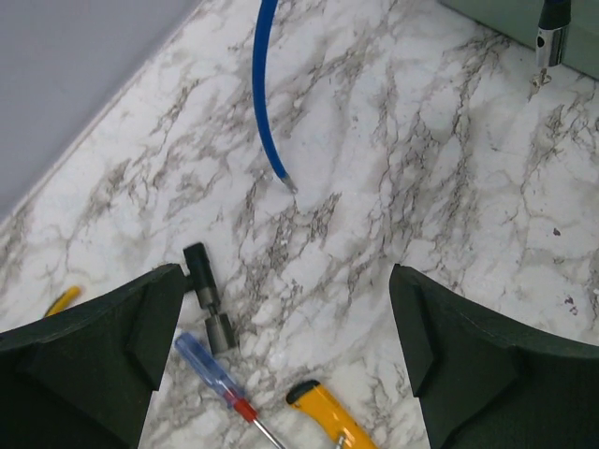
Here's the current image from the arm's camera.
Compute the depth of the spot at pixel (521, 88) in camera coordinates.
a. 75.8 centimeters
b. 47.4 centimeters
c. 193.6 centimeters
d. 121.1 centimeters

b

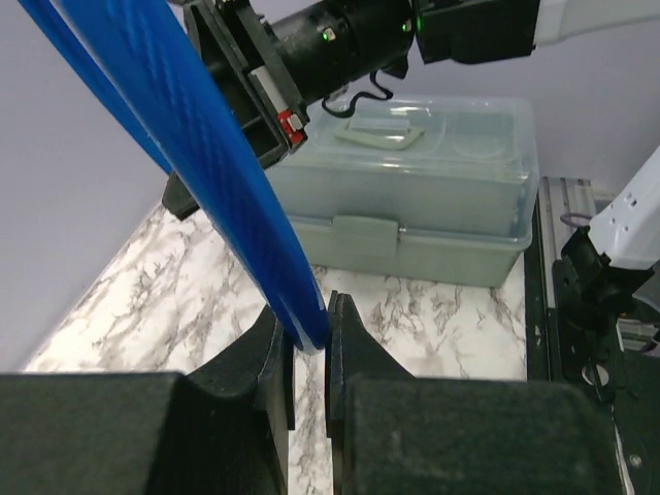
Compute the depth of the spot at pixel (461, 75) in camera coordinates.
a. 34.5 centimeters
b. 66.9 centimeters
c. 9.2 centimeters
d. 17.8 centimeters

b

